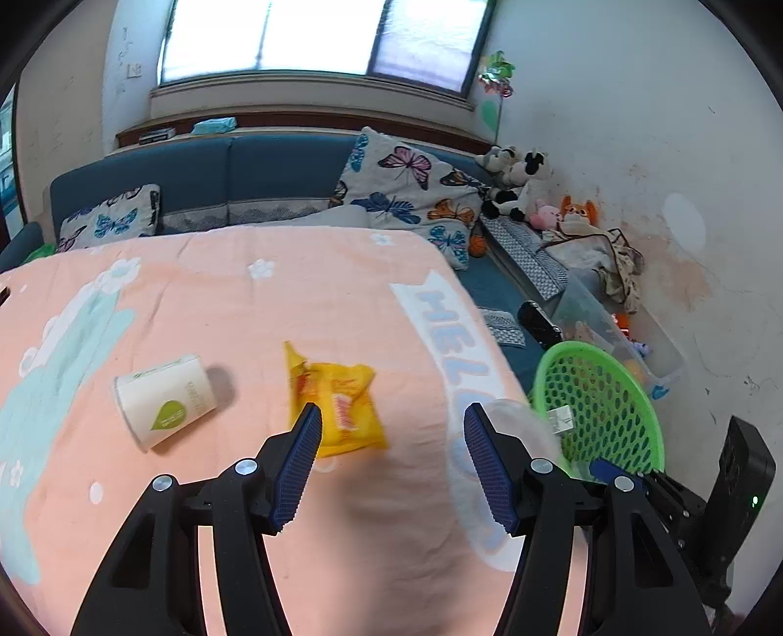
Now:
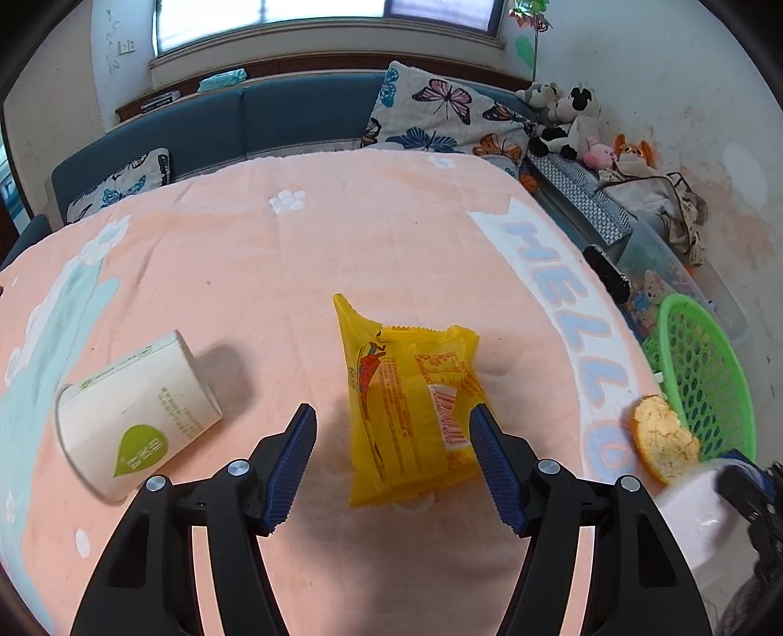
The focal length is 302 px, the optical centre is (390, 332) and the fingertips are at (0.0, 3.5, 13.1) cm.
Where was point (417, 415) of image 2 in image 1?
[327, 411]
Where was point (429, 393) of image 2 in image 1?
[332, 398]
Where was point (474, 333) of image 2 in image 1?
[373, 369]
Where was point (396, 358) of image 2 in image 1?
[318, 380]
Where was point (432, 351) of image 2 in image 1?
[342, 377]
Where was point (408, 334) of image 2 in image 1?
[329, 367]
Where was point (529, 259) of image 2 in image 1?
[430, 319]
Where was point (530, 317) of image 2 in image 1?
[419, 361]
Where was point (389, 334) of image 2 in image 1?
[317, 366]
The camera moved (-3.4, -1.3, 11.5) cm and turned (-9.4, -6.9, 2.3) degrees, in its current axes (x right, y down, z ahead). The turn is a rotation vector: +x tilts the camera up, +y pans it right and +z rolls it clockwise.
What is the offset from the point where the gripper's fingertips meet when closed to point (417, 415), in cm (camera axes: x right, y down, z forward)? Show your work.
In image 1: (327, 411)
Lens distortion: small
Corrected for the turn = (327, 411) rotated by (9.4, 6.9, -2.3) degrees = (368, 361)
Shift in y = 361 - 415 = -54 px
Pixels from centre = 361 - 332 = 29 px
Depth = (focal length * move down - pixels from centre * move ahead) / shift = (302 * (-1.3) - 29 * 11.5) / (-54) = (-392.6 - 333.5) / (-54) = -726.1 / (-54) = 13.4 cm
Right of the camera = (x - centre x) * depth / focal length = (417 - 390) * 13.4 / 302 = 1.2 cm
Down from the camera = (y - centre y) * depth / focal length = (415 - 332) * 13.4 / 302 = 3.7 cm
From the fingertips = (right, down, depth) - fingertips = (1.2, 3.7, 13.4) - (0.0, 3.5, 13.1) = (1.2, 0.2, 0.3) cm
Would closing now pinch that exact spot? yes
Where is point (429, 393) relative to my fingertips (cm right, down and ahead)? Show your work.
In image 1: (332, 398)
Lens distortion: too large to triangulate
Depth by eye ~ 13.6 cm
Right of the camera = (x - centre x) * depth / focal length = (429 - 390) * 13.6 / 302 = 1.8 cm
Down from the camera = (y - centre y) * depth / focal length = (393 - 332) * 13.6 / 302 = 2.7 cm
From the fingertips = (right, down, depth) - fingertips = (1.8, 2.7, 13.6) - (0.0, 3.5, 13.1) = (1.8, -0.8, 0.5) cm
Would closing now pinch that exact spot? maybe
